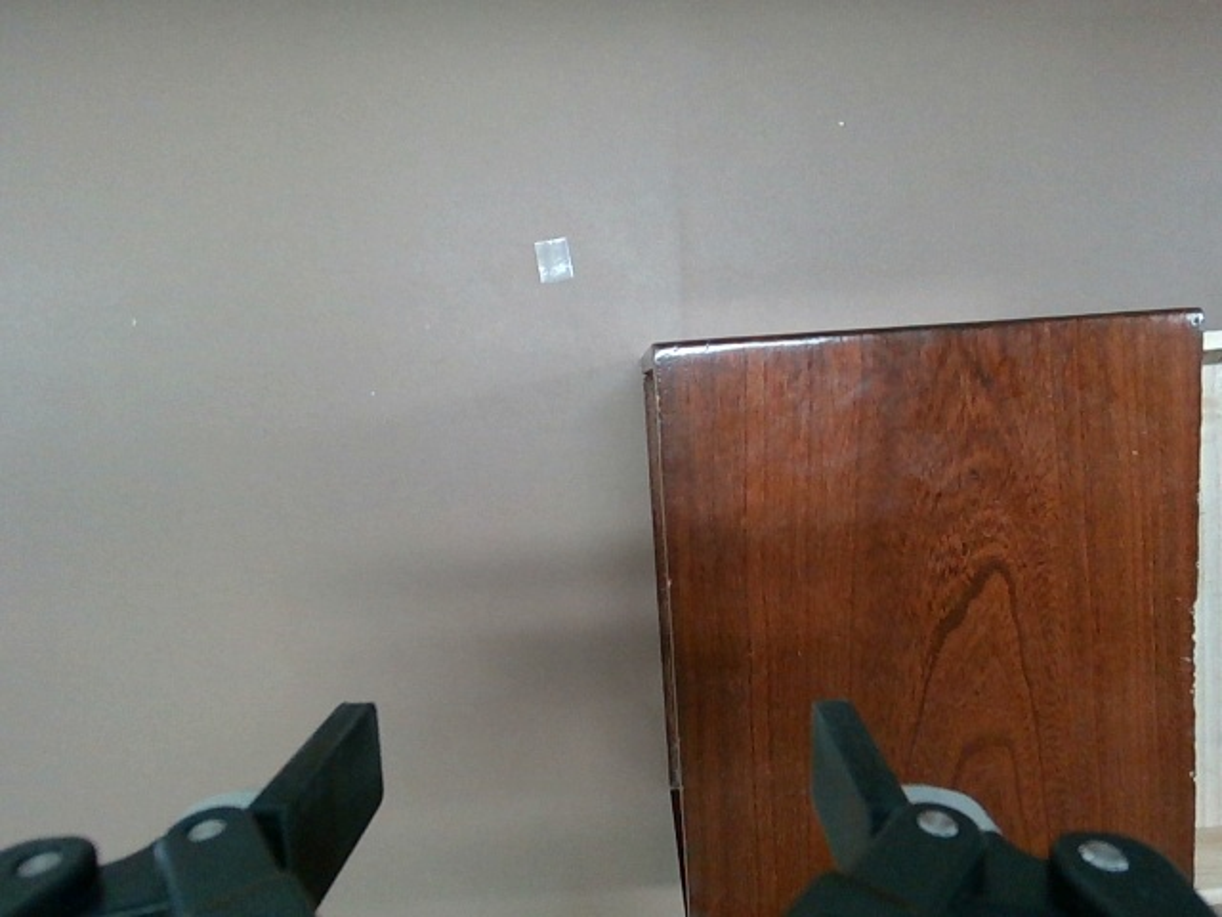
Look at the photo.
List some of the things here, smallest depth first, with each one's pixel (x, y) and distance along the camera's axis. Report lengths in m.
brown wooden box: [980, 539]; 0.351 m
small clear tape piece: [554, 258]; 0.540 m

